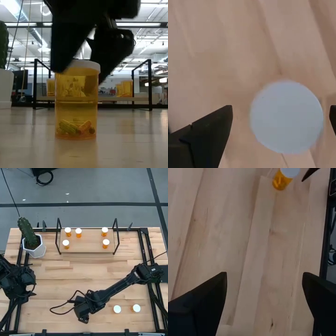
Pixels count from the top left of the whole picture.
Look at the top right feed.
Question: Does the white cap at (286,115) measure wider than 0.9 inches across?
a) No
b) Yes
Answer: b)

